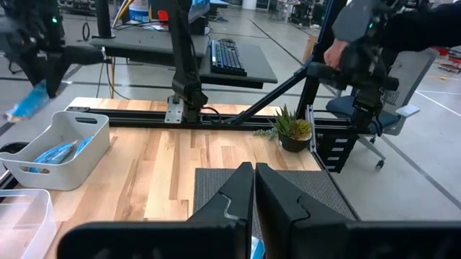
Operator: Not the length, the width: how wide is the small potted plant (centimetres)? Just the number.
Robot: 11.6
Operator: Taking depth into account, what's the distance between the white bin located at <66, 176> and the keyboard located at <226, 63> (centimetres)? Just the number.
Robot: 76.8
